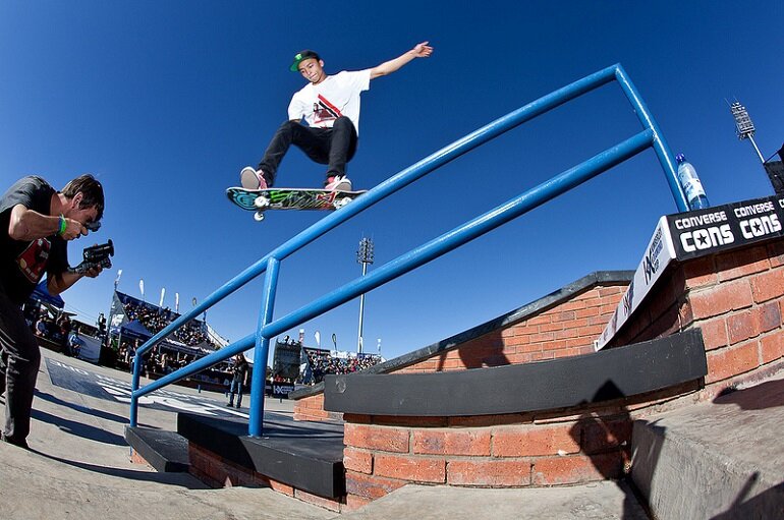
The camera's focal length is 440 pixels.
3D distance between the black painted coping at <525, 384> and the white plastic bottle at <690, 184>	0.88 m
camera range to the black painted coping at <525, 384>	1.14 m
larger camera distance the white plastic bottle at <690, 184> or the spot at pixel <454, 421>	the white plastic bottle at <690, 184>
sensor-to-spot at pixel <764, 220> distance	1.23 m
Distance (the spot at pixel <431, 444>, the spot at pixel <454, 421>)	0.09 m
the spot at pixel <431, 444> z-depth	1.21 m
